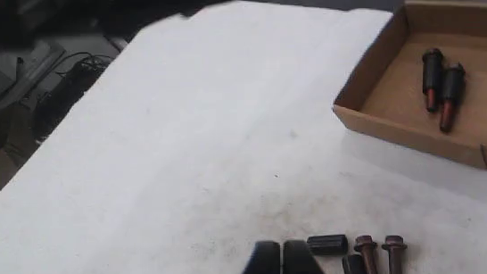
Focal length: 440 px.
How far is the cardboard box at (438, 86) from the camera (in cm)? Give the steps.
Physical size ≈ 15.7 cm
Edge pixels: (407, 145), (484, 3)
Size in pixels = √((484 − 407)² + (145 − 3)²) = 162 px
Depth = focal length × physical size ÷ size in pixels = 440 × 15.7 ÷ 162 = 42.6 cm
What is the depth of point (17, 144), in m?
1.901
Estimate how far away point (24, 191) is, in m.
0.703
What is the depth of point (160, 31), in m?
0.785
